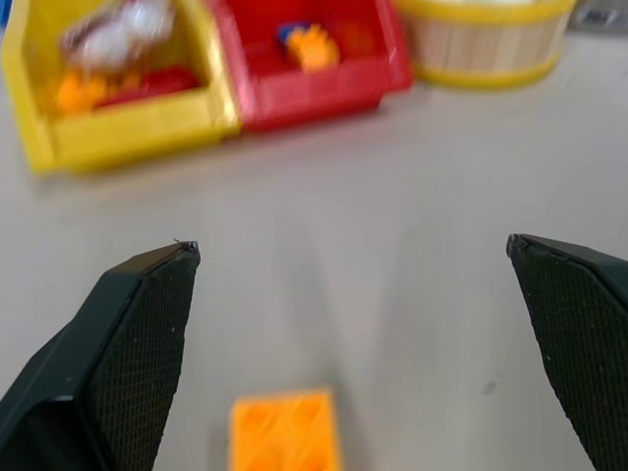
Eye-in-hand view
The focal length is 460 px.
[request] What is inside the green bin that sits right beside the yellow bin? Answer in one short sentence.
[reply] The bin beside the yellow one is red, not green, and it holds some small orange and blue items.
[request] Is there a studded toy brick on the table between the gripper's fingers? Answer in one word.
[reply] Yes
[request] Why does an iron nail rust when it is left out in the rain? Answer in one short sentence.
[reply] The iron reacts with water and oxygen to form rust.
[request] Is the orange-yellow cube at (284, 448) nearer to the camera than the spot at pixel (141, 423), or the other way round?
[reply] The spot at pixel (141, 423)
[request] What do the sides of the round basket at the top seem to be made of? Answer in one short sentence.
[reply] They seem to be made of thin strips of wood.
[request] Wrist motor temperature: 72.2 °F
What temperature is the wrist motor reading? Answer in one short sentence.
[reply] The wrist motor is reading 72.2 °F.
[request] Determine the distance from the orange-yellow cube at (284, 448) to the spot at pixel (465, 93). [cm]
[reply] 30.4 cm
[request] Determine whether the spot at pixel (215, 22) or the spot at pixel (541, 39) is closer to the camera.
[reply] The spot at pixel (215, 22)
